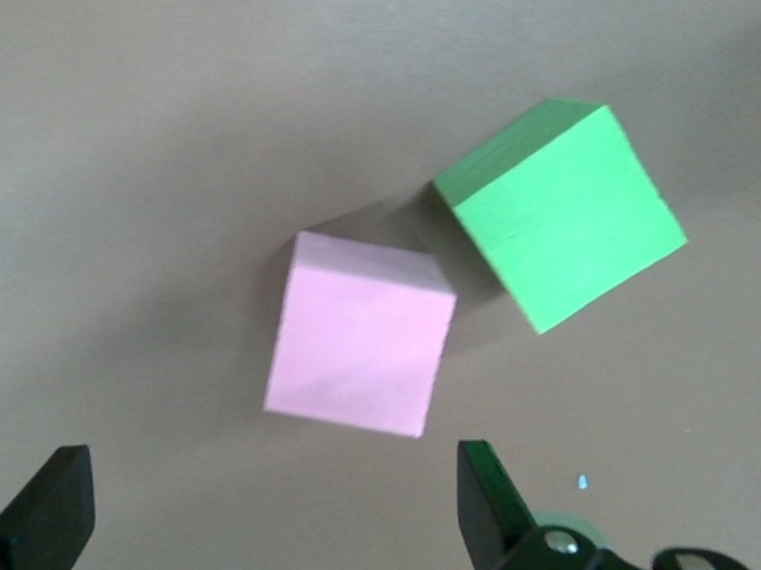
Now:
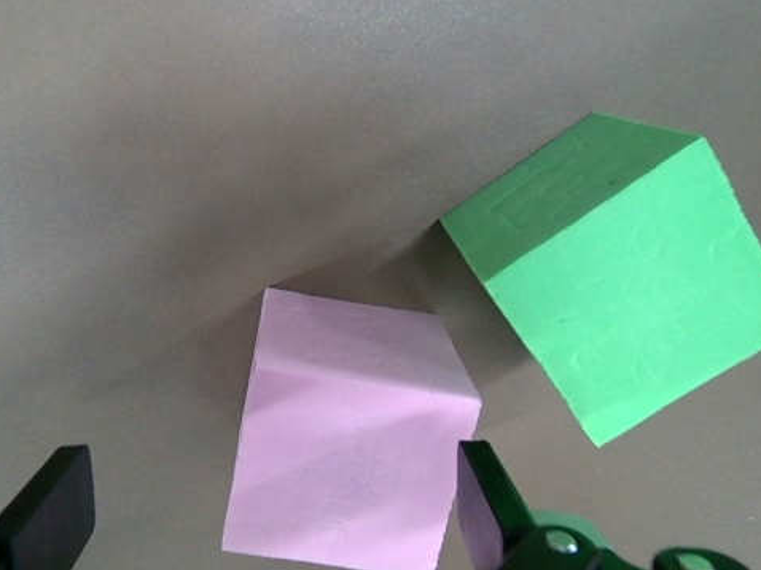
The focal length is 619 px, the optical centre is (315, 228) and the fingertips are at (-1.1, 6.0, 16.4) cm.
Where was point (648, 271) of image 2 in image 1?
[573, 200]
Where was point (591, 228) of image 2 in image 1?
[530, 169]
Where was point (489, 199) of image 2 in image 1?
[467, 160]
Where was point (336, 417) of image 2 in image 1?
[351, 306]
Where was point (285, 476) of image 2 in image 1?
[314, 352]
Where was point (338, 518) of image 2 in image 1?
[352, 384]
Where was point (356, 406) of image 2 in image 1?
[366, 298]
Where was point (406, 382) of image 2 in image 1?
[402, 283]
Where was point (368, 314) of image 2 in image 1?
[377, 250]
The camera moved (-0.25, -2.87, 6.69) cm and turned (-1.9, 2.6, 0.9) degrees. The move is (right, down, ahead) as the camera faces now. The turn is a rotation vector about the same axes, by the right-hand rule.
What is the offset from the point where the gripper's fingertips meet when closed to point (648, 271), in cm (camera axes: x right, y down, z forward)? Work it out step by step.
In image 1: (573, 200)
Lens distortion: small
With the camera's turn undone = (573, 200) rotated by (1.9, -2.6, -0.9) degrees = (541, 176)
Shift in x = 541 - 648 = -107 px
Pixels from centre = 541 - 315 = 226 px
Depth = (focal length * move right - pixels from centre * move ahead) / shift = (619 * (-0.25) - 226 * 6.69) / (-107) = (-154.75 - 1511.94) / (-107) = -1666.69 / (-107) = 15.6 cm
Right of the camera = (x - centre x) * depth / focal length = (648 - 315) * 15.6 / 619 = 8.4 cm
Down from the camera = (y - centre y) * depth / focal length = (271 - 228) * 15.6 / 619 = 1.1 cm
Offset = (right, down, depth) - fingertips = (8.4, 1.1, 15.6) - (-1.1, 6.0, 16.4) = (9.5, -4.9, -0.8) cm
Would closing now pinch that exact spot? no
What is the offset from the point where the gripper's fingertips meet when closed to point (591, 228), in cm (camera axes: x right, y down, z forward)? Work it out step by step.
In image 1: (530, 169)
Lens distortion: small
With the camera's turn undone = (530, 169) rotated by (1.9, -2.6, -0.9) degrees = (499, 146)
Shift in x = 499 - 591 = -92 px
Pixels from centre = 499 - 315 = 184 px
Depth = (focal length * move right - pixels from centre * move ahead) / shift = (619 * (-0.25) - 184 * 6.69) / (-92) = (-154.75 - 1230.96) / (-92) = -1385.71 / (-92) = 15.1 cm
Right of the camera = (x - centre x) * depth / focal length = (591 - 315) * 15.1 / 619 = 6.7 cm
Down from the camera = (y - centre y) * depth / focal length = (228 - 228) * 15.1 / 619 = 0.0 cm
Offset = (right, down, depth) - fingertips = (6.7, 0.0, 15.1) - (-1.1, 6.0, 16.4) = (7.8, -6.0, -1.3) cm
Would closing now pinch that exact spot? no
